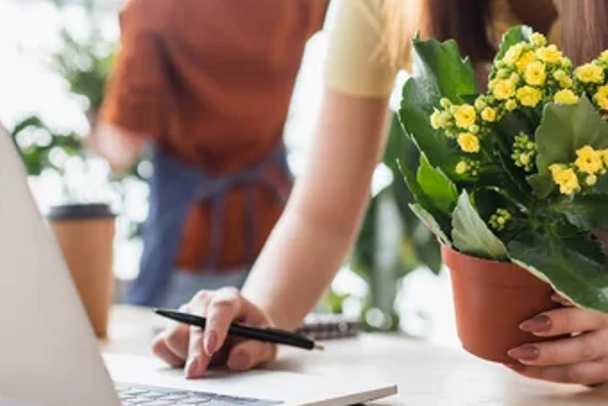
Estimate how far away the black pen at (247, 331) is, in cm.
93.2
